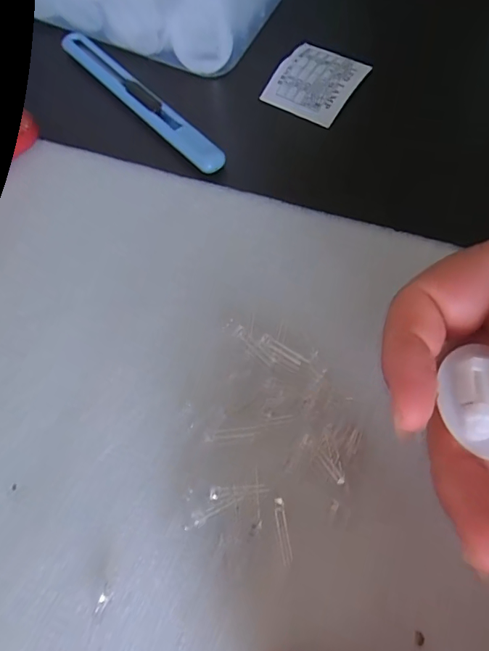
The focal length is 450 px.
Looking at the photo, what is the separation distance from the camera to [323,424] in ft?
0.536

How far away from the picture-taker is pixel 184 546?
0.152 meters

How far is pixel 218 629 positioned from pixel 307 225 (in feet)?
0.523

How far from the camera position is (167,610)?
0.479 ft

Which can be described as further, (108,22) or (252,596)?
(108,22)

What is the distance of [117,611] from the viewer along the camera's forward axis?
0.146m

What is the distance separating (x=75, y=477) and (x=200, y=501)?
0.047 m

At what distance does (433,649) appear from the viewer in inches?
5.43

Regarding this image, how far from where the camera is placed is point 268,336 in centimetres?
17.9

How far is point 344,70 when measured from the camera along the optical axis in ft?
0.820

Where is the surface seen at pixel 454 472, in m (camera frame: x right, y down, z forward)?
(0.056, 0.039, 0.120)

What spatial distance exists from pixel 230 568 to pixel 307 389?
0.216 ft

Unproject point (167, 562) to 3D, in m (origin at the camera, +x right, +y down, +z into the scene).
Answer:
(-0.026, 0.080, 0.151)

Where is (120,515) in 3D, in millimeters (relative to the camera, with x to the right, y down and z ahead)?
(-43, 67, 158)

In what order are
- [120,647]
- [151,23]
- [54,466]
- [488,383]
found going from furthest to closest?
[151,23]
[54,466]
[120,647]
[488,383]

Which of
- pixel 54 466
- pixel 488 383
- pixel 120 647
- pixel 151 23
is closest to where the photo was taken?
pixel 488 383

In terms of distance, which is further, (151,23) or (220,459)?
(151,23)

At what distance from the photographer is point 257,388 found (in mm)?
170

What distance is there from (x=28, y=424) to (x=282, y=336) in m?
0.104

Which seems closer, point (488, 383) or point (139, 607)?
point (488, 383)

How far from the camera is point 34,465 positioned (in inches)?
6.57

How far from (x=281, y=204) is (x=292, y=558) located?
0.475ft

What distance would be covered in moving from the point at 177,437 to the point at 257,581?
2.14 inches
